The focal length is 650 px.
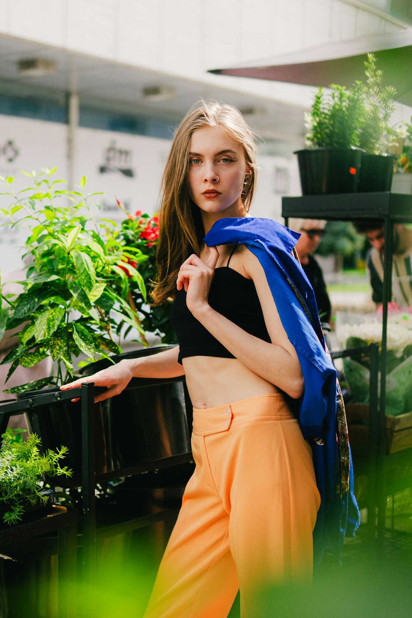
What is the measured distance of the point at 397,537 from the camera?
3.22m

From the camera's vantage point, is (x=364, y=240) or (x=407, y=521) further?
(x=364, y=240)

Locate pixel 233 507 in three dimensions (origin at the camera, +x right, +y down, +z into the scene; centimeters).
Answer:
(7, 47, 155)

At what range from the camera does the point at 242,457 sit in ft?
4.98

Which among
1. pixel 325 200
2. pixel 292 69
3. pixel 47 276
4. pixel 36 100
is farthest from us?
pixel 36 100

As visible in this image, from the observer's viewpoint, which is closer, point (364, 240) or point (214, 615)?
point (214, 615)

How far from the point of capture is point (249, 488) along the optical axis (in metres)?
1.52

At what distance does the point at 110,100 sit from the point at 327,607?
26.1ft

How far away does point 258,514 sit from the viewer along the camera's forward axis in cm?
151

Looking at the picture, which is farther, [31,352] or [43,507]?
[31,352]

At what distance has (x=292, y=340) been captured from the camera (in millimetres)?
1484

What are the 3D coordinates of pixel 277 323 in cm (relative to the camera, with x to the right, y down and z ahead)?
(17, 3, 150)

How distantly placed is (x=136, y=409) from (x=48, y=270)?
508 mm

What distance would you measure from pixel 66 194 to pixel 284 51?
873 centimetres

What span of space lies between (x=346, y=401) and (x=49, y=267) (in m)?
1.82

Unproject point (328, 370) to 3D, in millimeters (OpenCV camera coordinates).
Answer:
(291, 145, 1531)

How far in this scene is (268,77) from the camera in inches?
158

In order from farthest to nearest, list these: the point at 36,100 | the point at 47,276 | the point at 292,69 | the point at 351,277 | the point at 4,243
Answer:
the point at 36,100 > the point at 4,243 > the point at 351,277 > the point at 292,69 > the point at 47,276

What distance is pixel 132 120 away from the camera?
971 centimetres

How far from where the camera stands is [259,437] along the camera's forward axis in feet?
4.97

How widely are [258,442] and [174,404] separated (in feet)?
2.07

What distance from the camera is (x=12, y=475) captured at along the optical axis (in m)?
1.60

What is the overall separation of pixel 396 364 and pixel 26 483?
206cm
